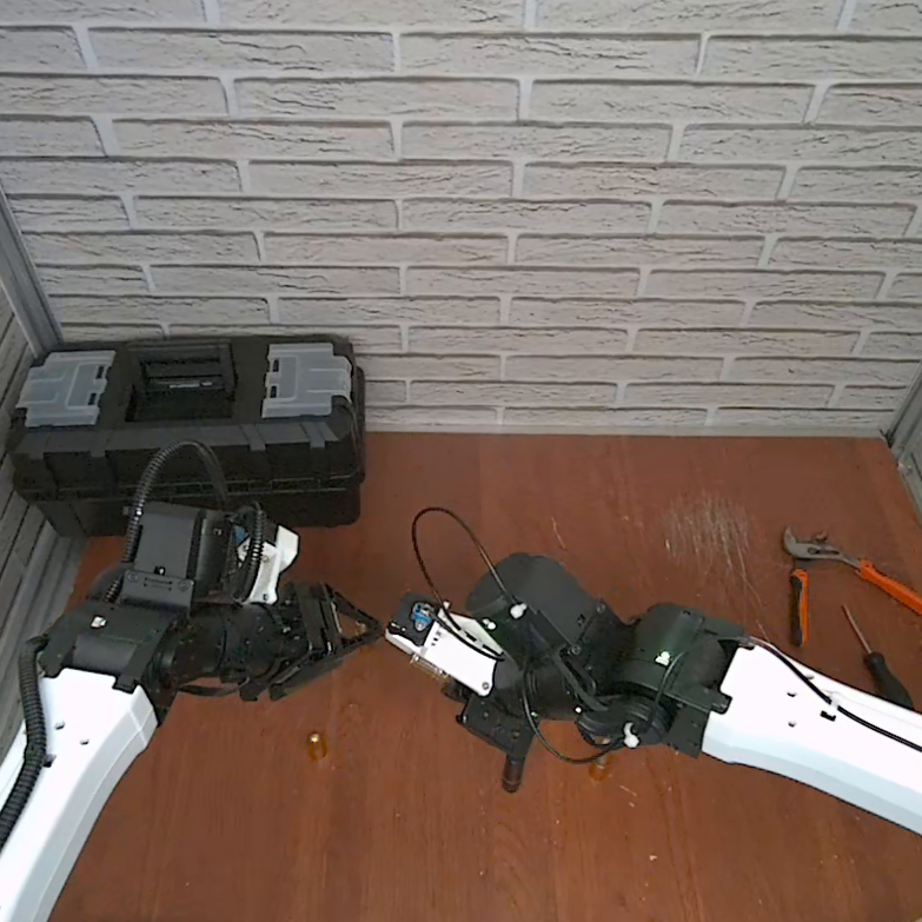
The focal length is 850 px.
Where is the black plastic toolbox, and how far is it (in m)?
(140, 432), 0.990 m
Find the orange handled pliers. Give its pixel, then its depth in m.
(815, 550), 1.087 m
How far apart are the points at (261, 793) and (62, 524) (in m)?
0.45
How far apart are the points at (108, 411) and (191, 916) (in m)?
0.56
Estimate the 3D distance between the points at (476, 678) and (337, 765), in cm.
34.6
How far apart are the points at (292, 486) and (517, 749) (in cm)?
48.9
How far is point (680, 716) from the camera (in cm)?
50.8
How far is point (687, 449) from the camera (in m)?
1.23
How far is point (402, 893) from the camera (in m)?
0.83
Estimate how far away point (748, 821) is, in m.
0.89
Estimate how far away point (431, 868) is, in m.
0.85
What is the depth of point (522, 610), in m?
0.54
